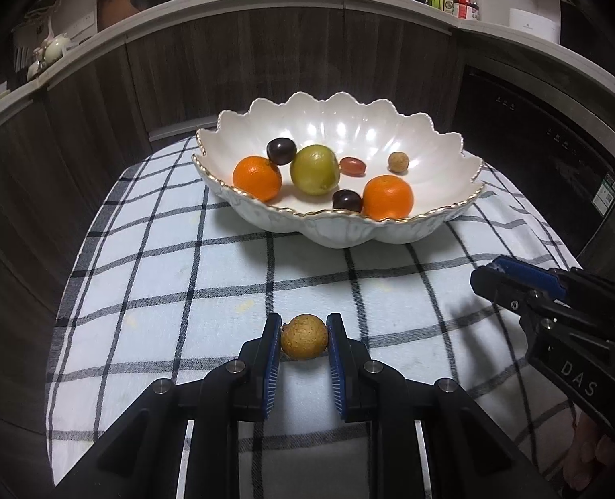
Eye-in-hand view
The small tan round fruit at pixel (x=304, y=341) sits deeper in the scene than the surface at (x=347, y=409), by 4 centimetres.
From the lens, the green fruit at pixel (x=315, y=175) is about 21 centimetres away.
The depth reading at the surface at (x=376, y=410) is 6 centimetres.
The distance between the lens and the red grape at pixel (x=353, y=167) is 25 centimetres.
